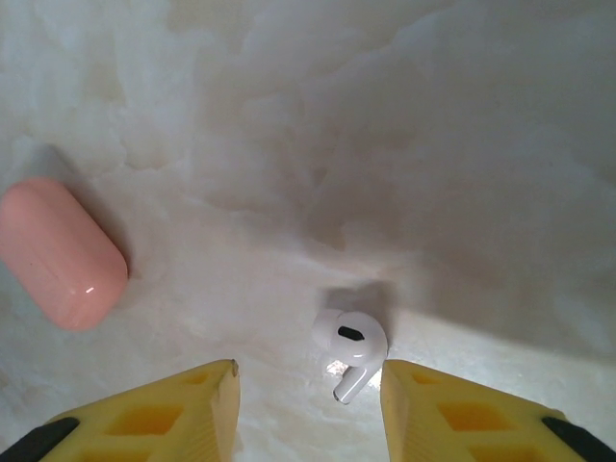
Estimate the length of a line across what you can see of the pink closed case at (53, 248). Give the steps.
Physical size ≈ 5.9 cm
Opposite edges: (6, 192), (107, 312)
Apparent size = √((107 − 6)² + (312 − 192)²) = 157 px
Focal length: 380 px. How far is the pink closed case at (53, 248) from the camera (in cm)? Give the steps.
Depth = focal length × physical size ÷ apparent size = 380 × 5.9 ÷ 157 = 14.3 cm
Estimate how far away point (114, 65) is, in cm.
13.1
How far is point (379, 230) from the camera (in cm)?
10.7
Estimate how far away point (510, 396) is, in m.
0.071
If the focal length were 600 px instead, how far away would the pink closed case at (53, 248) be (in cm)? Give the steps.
Depth = focal length × physical size ÷ apparent size = 600 × 5.9 ÷ 157 = 22.5 cm
